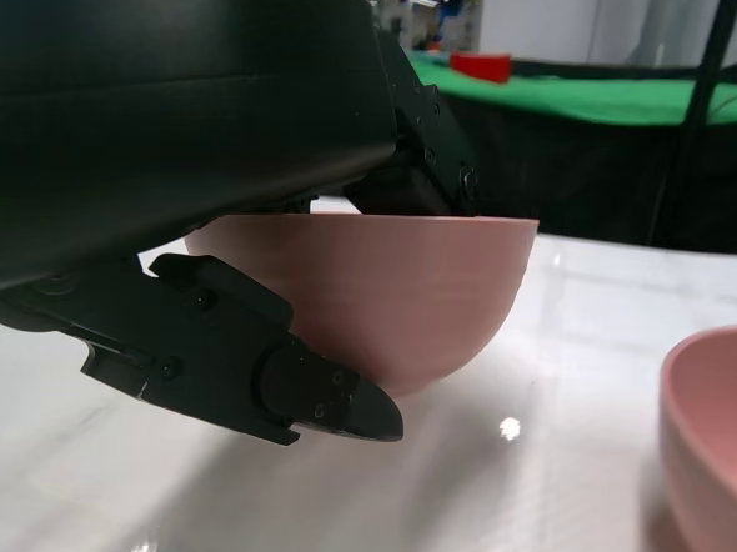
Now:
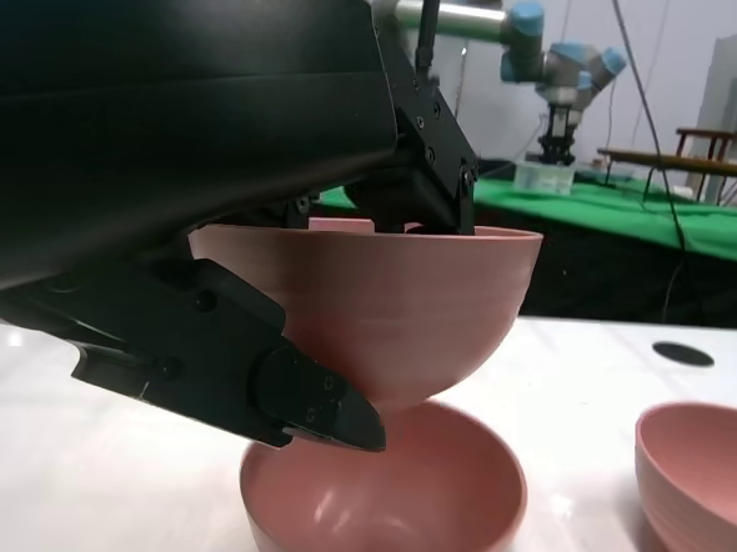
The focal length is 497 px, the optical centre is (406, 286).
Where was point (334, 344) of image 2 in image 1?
moved
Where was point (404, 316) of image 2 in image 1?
moved
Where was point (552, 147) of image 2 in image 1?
out of view
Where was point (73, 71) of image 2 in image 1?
on the gripper
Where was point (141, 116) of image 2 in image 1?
on the gripper
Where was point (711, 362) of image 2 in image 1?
out of view
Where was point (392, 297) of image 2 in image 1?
moved
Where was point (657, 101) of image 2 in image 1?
out of view
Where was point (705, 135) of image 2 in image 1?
out of view
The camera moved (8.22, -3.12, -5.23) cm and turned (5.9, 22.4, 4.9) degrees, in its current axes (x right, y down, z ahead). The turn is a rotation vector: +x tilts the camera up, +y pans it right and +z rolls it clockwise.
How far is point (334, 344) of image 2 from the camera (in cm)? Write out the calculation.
Same point in image 1: it moved, so can't triangulate
Estimated depth ≈ 12.1 cm
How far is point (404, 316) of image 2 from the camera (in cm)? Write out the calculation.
Same point in image 1: it moved, so can't triangulate
Estimated depth ≈ 11.9 cm
